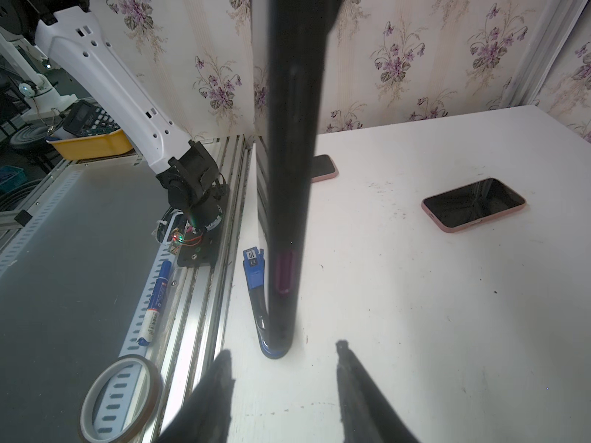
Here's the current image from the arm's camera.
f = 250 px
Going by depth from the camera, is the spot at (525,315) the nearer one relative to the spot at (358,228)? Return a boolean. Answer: True
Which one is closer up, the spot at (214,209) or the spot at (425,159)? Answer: The spot at (214,209)
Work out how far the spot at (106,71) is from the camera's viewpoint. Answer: 30.1 cm
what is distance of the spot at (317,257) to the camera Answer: 41.7 cm
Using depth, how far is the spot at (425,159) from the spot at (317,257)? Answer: 32.9 cm
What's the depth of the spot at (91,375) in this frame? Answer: 33.0 cm
